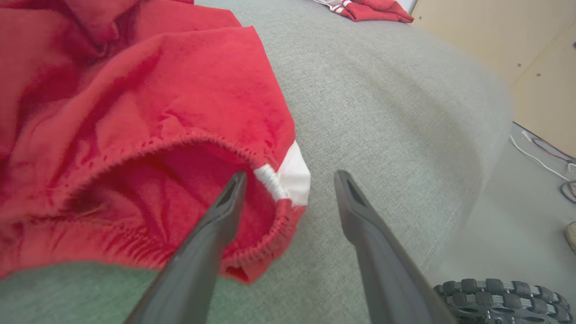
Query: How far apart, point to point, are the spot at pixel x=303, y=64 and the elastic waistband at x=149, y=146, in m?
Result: 0.172 metres
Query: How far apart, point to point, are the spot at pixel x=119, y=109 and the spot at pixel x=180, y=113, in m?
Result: 0.030 metres
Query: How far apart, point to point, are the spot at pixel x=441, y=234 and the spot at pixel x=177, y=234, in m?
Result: 0.162 metres
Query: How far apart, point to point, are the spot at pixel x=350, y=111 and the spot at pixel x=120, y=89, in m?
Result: 0.163 metres
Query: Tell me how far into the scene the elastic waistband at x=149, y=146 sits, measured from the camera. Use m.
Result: 0.094 metres
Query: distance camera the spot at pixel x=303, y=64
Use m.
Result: 0.215 metres
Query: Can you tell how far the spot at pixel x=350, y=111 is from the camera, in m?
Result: 0.186 metres
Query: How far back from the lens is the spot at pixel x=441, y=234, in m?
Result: 0.144 metres
